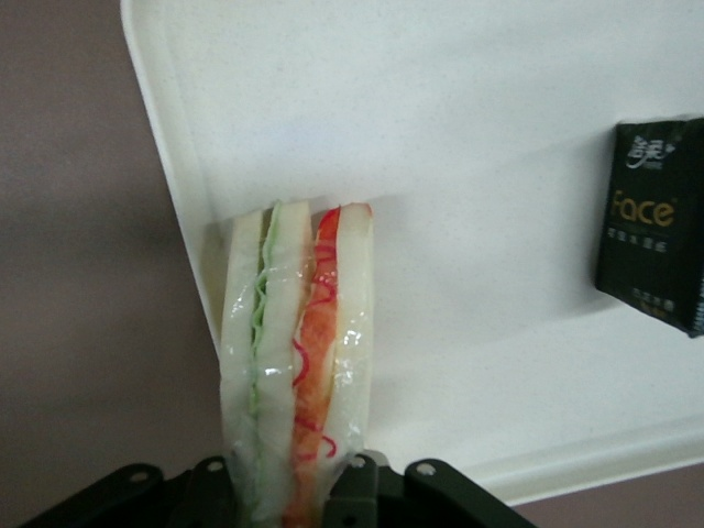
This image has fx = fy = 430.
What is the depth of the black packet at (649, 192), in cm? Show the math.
True span ≈ 7.4 cm
Edge pixels: (649, 122), (649, 315)
Span in the image = 315 − 122 = 193 px
Distance from the camera = focal length × true span ÷ span in the image = 430 × 7.4 ÷ 193 = 16.5 cm
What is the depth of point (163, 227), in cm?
17.8
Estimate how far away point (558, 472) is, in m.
0.227
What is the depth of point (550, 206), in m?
0.191
